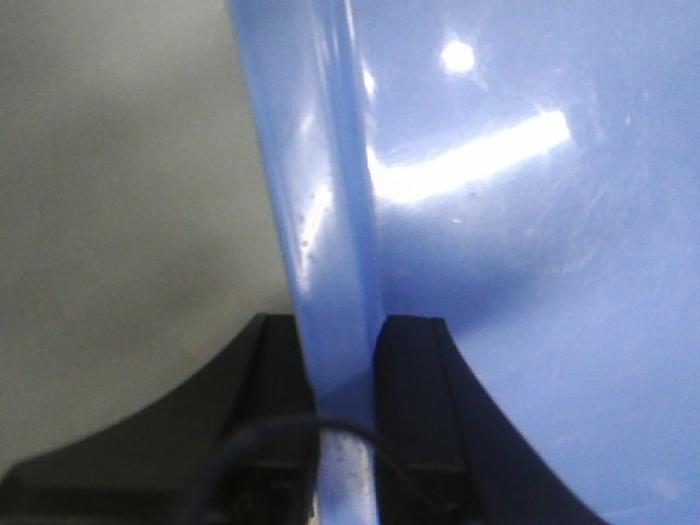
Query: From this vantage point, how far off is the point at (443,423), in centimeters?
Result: 8 centimeters or so.
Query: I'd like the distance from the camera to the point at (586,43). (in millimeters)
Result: The depth is 123 millimeters.
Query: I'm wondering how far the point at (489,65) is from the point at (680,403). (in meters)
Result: About 0.11 meters apart.
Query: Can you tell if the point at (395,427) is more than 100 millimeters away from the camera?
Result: No.
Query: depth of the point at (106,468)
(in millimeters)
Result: About 60 millimeters.
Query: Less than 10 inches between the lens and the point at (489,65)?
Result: Yes.
